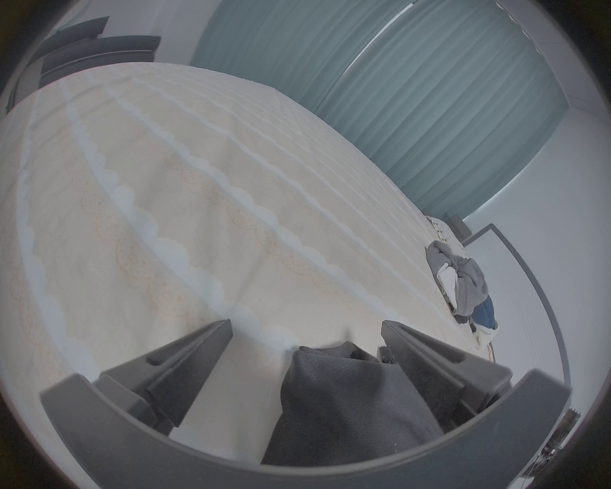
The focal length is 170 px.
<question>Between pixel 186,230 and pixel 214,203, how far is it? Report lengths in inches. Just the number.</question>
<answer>1.3</answer>
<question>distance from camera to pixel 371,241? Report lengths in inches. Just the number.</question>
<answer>9.2</answer>
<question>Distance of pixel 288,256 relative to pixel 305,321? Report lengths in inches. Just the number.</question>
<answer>2.0</answer>
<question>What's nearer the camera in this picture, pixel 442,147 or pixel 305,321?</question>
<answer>pixel 305,321</answer>
